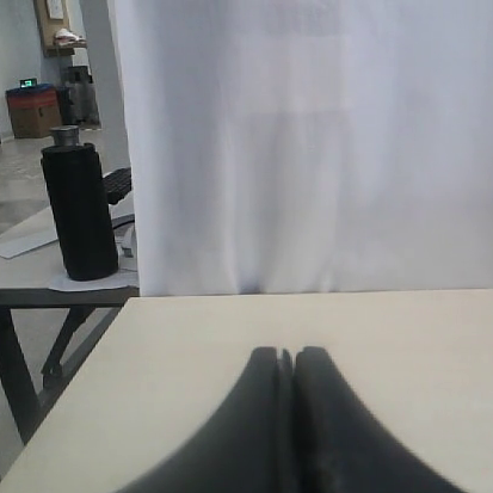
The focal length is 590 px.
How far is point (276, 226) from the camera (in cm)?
68.1
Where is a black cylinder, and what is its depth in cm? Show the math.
Pixel: (73, 170)
Endpoints: (67, 147), (94, 278)
Span in pixels = √((94 − 67)² + (278 − 147)²) = 134 px
Real span ≈ 17.5 cm
Distance = focal length × real span / span in pixels = 590 × 17.5 / 134 = 77.1 cm
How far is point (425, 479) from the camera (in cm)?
7.2
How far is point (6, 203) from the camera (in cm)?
343.0
